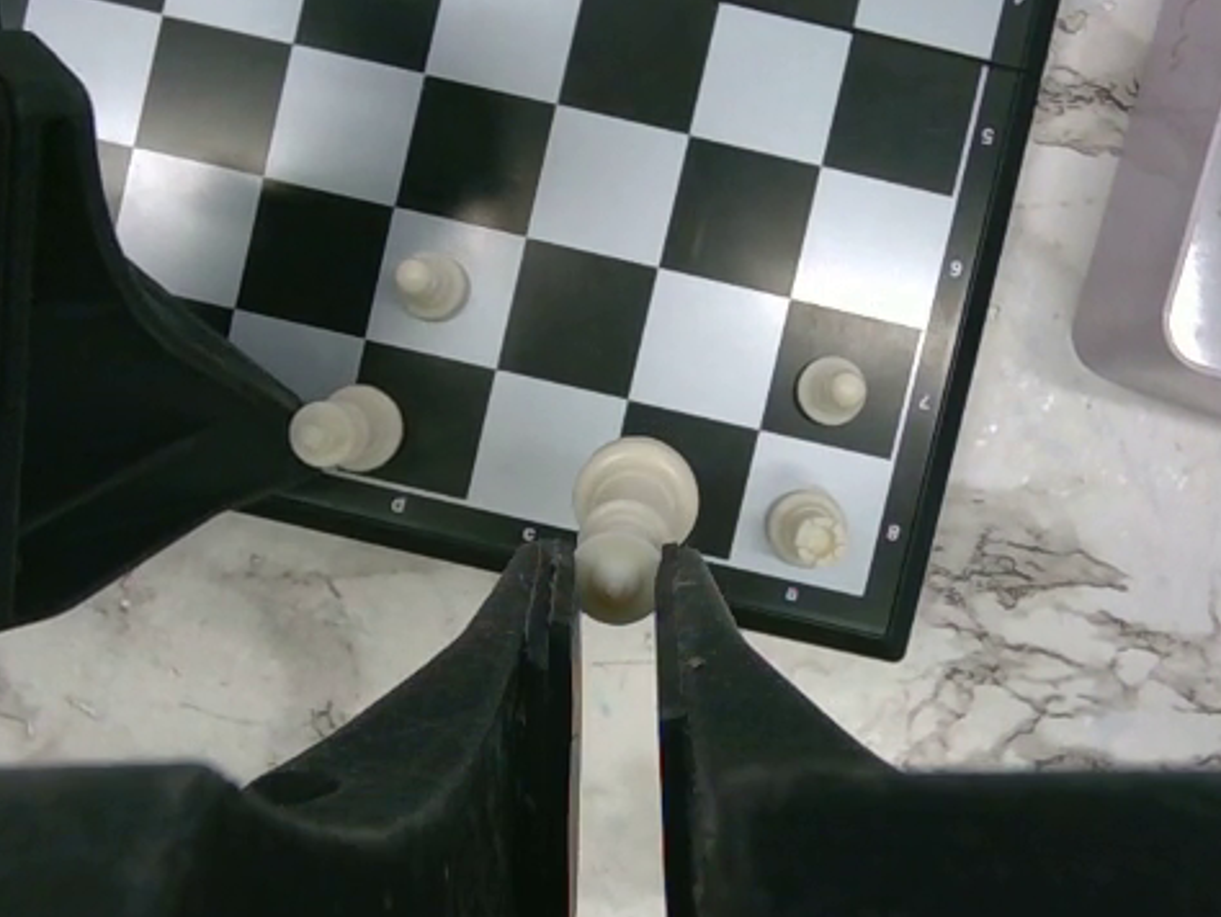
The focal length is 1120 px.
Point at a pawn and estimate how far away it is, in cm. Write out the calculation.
Pixel: (346, 428)
Edges: (347, 387), (347, 470)
Span in the image = 470 - 387 = 83 px
True span ≈ 1.8 cm
Depth = focal length * true span / span in the image = 1120 * 1.8 / 83 = 24.3 cm
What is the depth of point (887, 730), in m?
0.283
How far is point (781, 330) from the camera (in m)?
0.263
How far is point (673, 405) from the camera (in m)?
0.263
